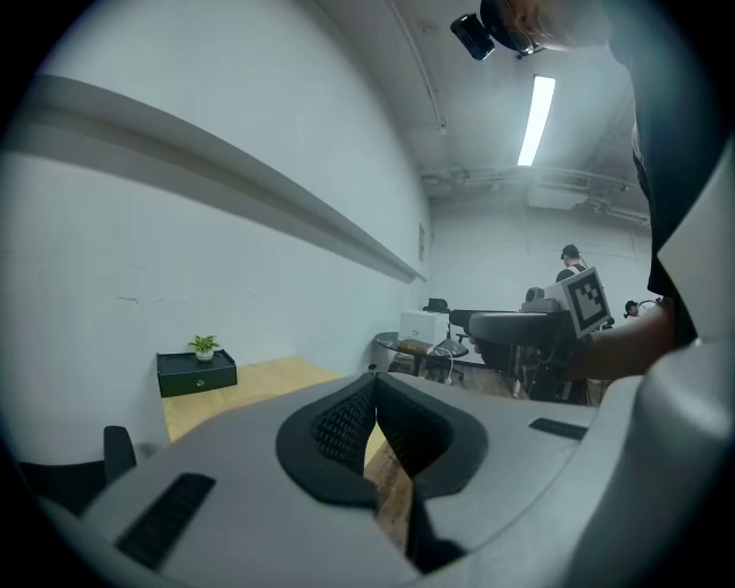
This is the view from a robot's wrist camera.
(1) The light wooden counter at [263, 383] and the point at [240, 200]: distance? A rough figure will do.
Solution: about 0.7 m
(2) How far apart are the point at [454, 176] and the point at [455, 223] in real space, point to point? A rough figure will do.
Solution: about 1.0 m
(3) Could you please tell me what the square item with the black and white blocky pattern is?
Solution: It is a square visual marker, like those used for camera tracking.
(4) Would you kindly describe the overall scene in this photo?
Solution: This is a fisheye view of a white-walled room, with a grey and black gripper in the foreground. On the left, a dark box and a small potted plant are on a light wooden surface. People and more tables and equipment can be seen on the right and in the background.
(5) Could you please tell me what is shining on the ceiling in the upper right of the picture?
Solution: A rectangular ceiling light
